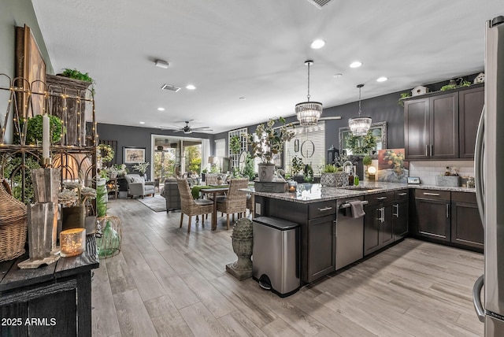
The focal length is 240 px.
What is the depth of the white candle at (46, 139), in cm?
114.1
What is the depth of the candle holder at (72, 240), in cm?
108.6
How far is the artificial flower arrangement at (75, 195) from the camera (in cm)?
148.8
